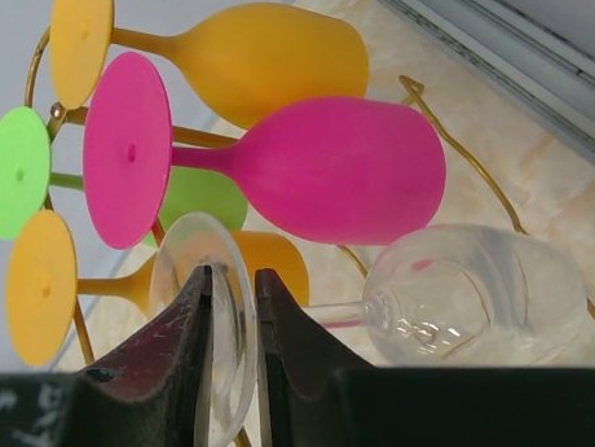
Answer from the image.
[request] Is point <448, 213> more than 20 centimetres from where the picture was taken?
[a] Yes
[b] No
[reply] a
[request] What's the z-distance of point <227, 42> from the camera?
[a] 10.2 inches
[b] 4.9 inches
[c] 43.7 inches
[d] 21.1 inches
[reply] a
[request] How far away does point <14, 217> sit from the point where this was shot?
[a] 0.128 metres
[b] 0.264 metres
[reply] b
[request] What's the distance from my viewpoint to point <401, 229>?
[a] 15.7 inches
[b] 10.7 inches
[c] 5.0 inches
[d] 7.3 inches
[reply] b
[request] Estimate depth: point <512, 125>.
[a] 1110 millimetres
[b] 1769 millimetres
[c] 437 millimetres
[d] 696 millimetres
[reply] c
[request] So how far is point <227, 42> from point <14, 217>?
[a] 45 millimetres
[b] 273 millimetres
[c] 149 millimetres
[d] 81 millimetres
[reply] c
